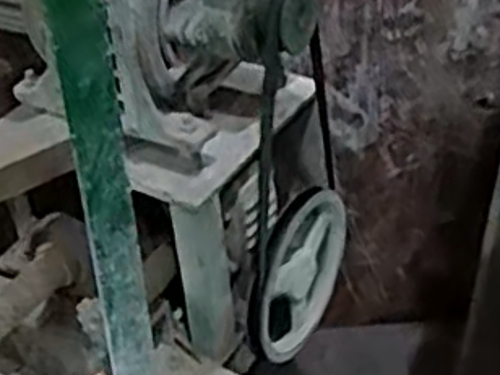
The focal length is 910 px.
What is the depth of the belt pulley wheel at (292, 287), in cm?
108.4
